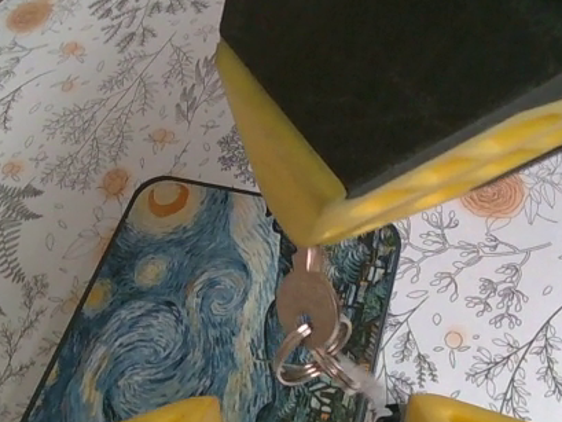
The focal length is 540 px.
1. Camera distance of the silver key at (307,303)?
Around 108 millimetres.
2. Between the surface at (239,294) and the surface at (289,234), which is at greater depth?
Probably the surface at (239,294).
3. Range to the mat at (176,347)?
Estimated at 216 millimetres.
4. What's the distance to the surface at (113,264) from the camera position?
About 241 millimetres from the camera.
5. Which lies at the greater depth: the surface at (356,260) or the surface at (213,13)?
the surface at (213,13)
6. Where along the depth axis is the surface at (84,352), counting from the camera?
221 millimetres from the camera.
